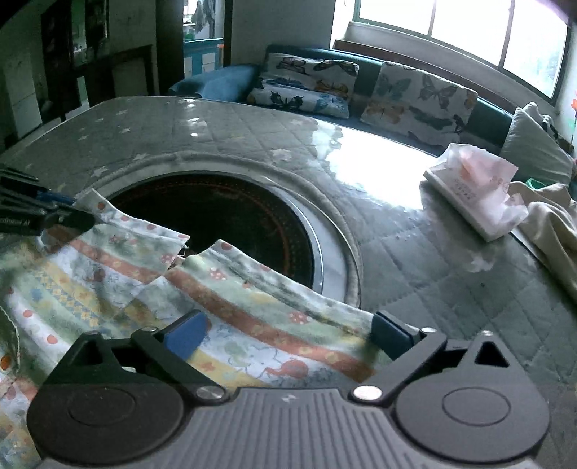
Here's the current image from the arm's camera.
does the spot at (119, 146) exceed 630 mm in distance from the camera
no
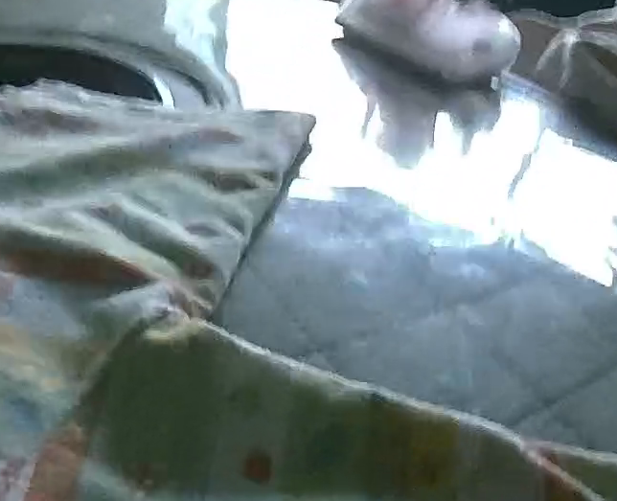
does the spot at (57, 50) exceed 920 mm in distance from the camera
no
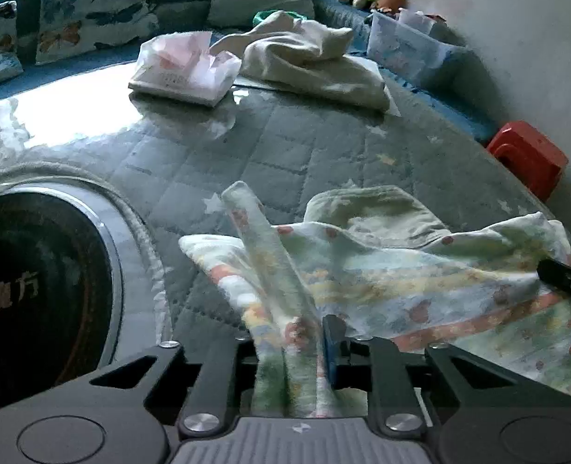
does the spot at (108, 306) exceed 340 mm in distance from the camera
no
